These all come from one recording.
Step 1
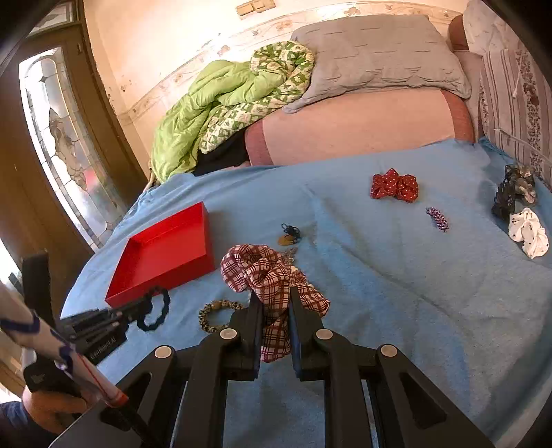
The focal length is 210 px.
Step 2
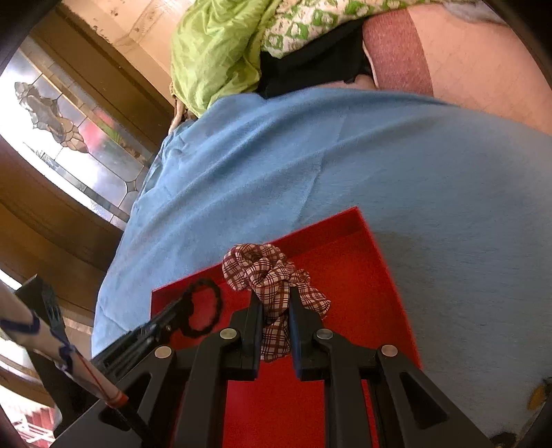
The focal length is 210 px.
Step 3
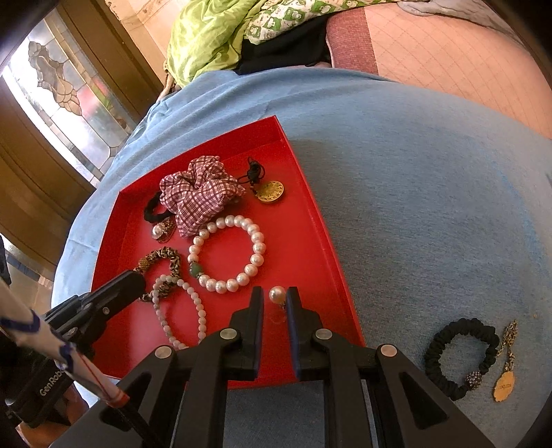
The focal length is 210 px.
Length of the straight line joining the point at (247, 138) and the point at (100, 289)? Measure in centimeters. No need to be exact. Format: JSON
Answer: {"estimate_cm": 21}
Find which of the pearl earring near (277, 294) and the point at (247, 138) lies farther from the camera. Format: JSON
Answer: {"estimate": "point at (247, 138)"}
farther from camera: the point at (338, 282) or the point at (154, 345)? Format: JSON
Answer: {"estimate": "point at (154, 345)"}
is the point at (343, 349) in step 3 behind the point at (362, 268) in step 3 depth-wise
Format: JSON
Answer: {"estimate": false}
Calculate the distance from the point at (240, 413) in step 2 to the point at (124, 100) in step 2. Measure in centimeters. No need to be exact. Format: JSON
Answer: {"estimate_cm": 105}
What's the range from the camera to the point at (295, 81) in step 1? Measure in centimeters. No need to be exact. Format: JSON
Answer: {"estimate_cm": 53}
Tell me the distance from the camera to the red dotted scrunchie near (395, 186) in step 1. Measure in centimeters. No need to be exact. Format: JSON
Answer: {"estimate_cm": 31}
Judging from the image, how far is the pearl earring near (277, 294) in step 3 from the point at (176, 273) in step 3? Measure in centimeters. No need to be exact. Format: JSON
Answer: {"estimate_cm": 9}
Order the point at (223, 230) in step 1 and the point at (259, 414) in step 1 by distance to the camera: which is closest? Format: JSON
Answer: {"estimate": "point at (259, 414) in step 1"}
